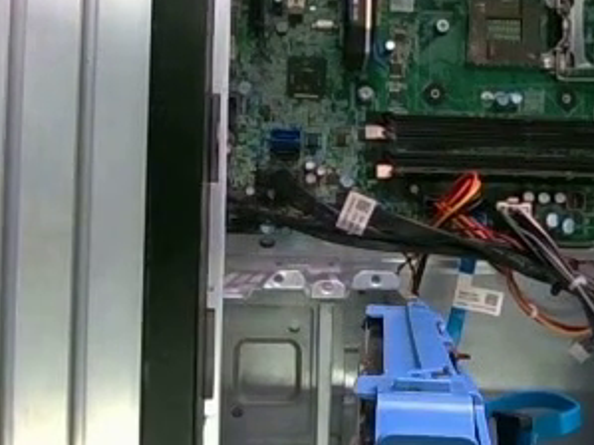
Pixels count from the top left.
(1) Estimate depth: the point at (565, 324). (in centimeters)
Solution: 43.2 centimeters
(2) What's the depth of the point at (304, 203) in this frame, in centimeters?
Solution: 37.5 centimeters
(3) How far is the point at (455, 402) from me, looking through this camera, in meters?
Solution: 0.138 meters
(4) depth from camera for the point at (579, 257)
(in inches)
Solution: 17.2 inches
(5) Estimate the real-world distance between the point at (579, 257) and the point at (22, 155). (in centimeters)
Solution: 31.7 centimeters
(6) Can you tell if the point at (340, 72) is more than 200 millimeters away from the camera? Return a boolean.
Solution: True
